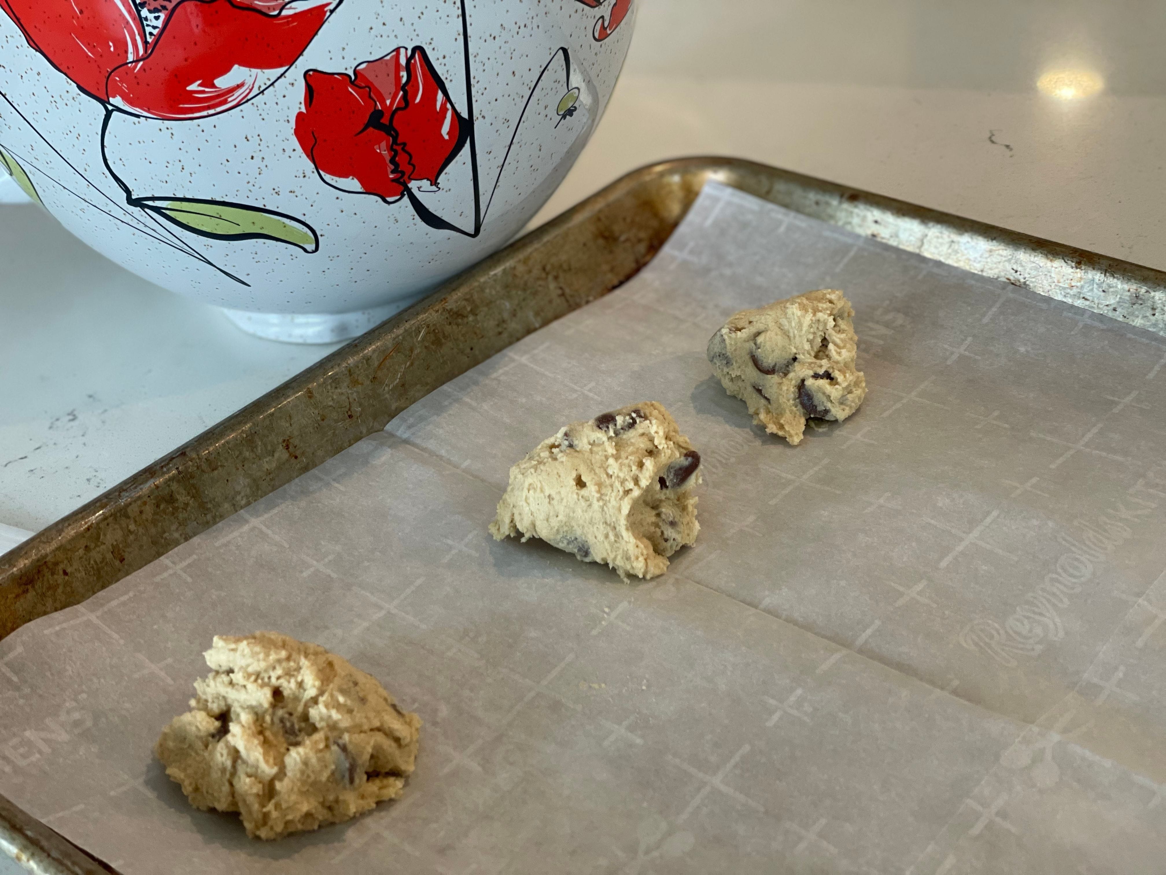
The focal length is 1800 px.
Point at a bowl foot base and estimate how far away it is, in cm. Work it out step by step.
Location: (313, 323)
Edge pixels: (229, 319), (413, 300)
Size in the image = √((413 − 229)² + (319 − 300)²) = 185 px
Physical size ≈ 5.5 cm
Depth = focal length × physical size ÷ size in the image = 1800 × 5.5 ÷ 185 = 53.5 cm
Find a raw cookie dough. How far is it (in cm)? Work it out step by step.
Location: (287, 737)
Edge pixels: (168, 726), (415, 749)
Size in the image = √((415 − 168)² + (749 − 726)²) = 248 px
Physical size ≈ 5.5 cm
Depth = focal length × physical size ÷ size in the image = 1800 × 5.5 ÷ 248 = 39.9 cm
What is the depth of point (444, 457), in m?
0.495
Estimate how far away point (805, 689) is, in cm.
42.0
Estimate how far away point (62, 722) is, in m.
0.411
